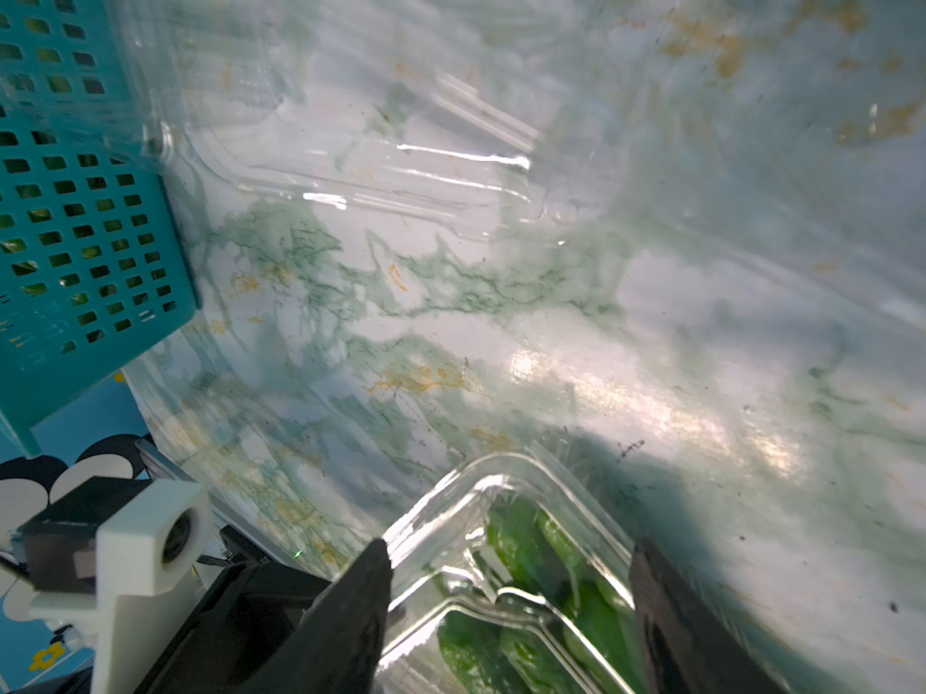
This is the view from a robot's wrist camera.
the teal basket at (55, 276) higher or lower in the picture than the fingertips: higher
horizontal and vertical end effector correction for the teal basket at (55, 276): 9.1 inches left and 1.0 inches up
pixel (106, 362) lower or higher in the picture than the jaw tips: higher
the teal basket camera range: 8.0 inches
